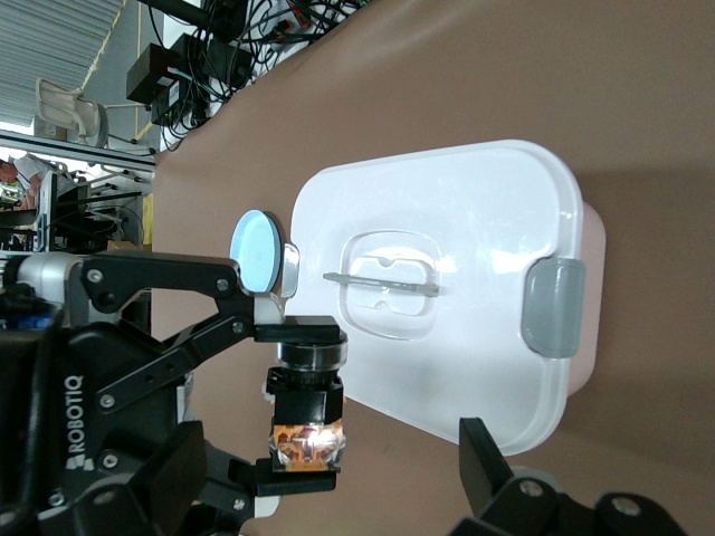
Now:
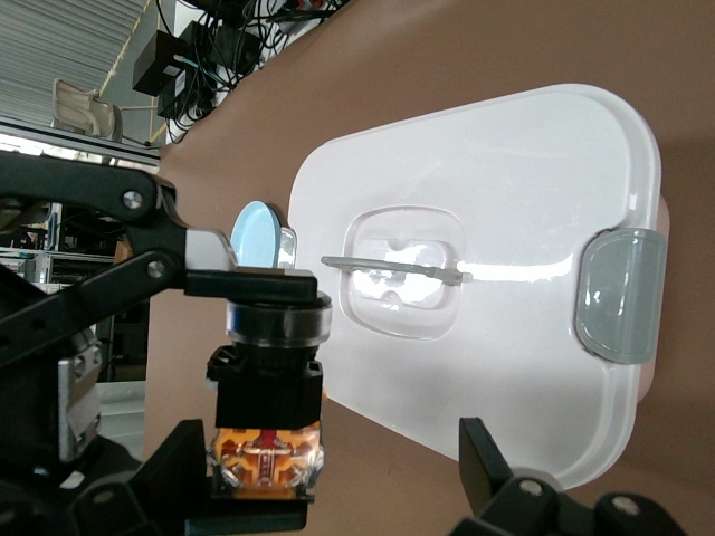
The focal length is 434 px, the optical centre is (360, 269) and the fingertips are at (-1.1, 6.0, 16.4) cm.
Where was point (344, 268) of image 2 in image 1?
[342, 281]
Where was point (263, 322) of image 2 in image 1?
[303, 354]
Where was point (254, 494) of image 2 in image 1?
[300, 468]
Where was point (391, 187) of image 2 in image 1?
[379, 213]
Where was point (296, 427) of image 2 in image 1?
[327, 422]
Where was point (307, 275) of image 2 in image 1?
[333, 323]
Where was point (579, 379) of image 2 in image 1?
[525, 370]
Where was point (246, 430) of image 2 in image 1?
[294, 426]
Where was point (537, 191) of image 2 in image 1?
[494, 225]
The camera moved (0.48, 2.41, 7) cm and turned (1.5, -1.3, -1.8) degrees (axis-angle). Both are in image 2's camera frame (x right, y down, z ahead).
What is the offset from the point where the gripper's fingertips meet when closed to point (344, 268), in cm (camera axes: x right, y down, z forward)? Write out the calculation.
Same point in image 1: (342, 281)
Lens distortion: small
Without the rotation = (342, 281) rotated by (-1.5, 1.3, 1.8) degrees = (351, 292)
Parallax in y = 292 - 268 = 24 px
Pixels from centre = 292 - 269 = 23 px
Depth = (focal length * move down - pixels from centre * move ahead) / parallax = (434 * 2.41 - 23 * 7) / 24 = (1045.94 - 161) / 24 = 884.94 / 24 = 36.9 cm
Right of the camera = (x - centre x) * depth / focal length = (344 - 360) * 36.9 / 434 = -1.4 cm
Down from the camera = (y - centre y) * depth / focal length = (268 - 269) * 36.9 / 434 = -0.1 cm
From the fingertips = (right, down, depth) - fingertips = (-1.4, -0.1, 36.9) - (-1.1, 6.0, 16.4) = (-0.3, -6.1, 20.5) cm
If I closed now, would that point be between the fingertips? no
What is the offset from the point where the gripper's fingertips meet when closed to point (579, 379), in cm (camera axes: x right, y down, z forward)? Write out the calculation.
Same point in image 1: (525, 370)
Lens distortion: small
Without the rotation = (525, 370) rotated by (-1.5, 1.3, 1.8) degrees = (534, 388)
Parallax in x = 534 - 579 = -45 px
Pixels from centre = 534 - 360 = 174 px
Depth = (focal length * move right - pixels from centre * move ahead) / parallax = (434 * 0.48 - 174 * 7) / (-45) = (208.32 - 1218) / (-45) = -1009.68 / (-45) = 22.4 cm
Right of the camera = (x - centre x) * depth / focal length = (579 - 360) * 22.4 / 434 = 11.3 cm
Down from the camera = (y - centre y) * depth / focal length = (379 - 269) * 22.4 / 434 = 5.7 cm
From the fingertips = (right, down, depth) - fingertips = (11.3, 5.7, 22.4) - (-1.1, 6.0, 16.4) = (12.4, -0.3, 6.0) cm
If I closed now, would that point be between the fingertips? no
